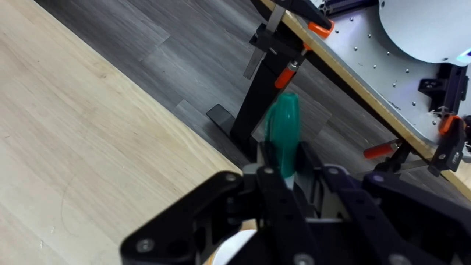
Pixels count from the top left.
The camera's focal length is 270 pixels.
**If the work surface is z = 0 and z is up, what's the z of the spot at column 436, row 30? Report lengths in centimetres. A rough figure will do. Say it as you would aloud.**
Seven centimetres

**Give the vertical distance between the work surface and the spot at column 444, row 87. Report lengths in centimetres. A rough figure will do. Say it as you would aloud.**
Three centimetres

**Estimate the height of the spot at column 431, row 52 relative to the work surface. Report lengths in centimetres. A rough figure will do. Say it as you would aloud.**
Four centimetres

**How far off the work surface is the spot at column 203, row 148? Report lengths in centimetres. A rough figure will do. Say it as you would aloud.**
Zero centimetres

